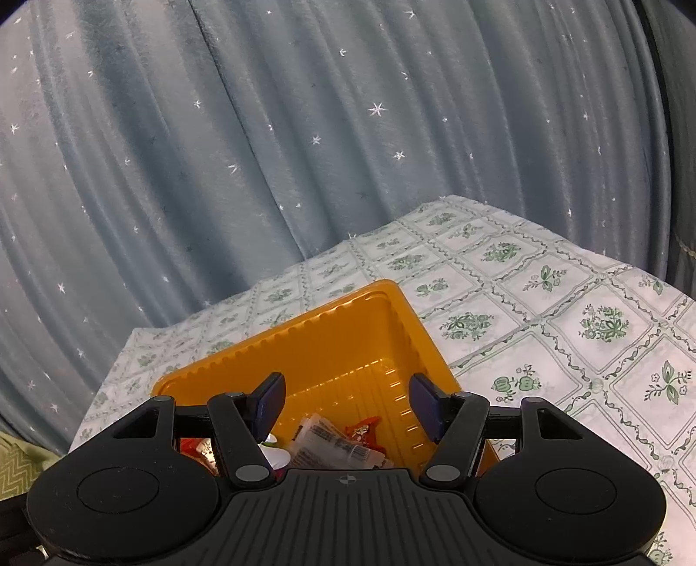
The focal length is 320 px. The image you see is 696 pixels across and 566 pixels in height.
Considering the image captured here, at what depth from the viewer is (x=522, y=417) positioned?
7.5 centimetres

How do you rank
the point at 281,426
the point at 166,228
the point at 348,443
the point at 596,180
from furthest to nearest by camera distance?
1. the point at 596,180
2. the point at 166,228
3. the point at 281,426
4. the point at 348,443

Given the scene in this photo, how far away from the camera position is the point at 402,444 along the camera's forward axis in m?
0.227

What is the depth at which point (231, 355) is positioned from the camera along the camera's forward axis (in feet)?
0.970

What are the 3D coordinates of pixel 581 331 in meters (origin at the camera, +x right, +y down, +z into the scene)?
(0.205, 0.026, 0.230)

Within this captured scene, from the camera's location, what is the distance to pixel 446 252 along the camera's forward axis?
0.433m

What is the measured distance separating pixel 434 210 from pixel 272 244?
1.034 ft

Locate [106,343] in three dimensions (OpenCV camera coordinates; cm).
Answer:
(-61.7, 10.8, 66.2)

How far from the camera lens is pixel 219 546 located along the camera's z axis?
1.43 inches

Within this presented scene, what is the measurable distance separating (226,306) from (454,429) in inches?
23.33

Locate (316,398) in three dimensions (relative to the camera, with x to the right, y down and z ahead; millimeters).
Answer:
(-30, 92, 300)

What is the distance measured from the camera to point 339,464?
0.196m

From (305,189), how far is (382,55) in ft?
1.026

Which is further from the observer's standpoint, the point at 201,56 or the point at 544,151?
the point at 544,151

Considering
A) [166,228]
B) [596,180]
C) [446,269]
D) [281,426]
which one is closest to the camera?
[281,426]

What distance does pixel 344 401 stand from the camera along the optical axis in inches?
11.22

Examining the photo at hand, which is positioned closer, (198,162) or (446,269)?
(446,269)

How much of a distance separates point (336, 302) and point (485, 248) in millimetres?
230

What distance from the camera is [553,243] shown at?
33.7 cm

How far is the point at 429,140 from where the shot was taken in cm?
58.3

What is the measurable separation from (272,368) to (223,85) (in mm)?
509

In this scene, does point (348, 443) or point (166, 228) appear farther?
point (166, 228)

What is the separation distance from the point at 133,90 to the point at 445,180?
2.326 feet
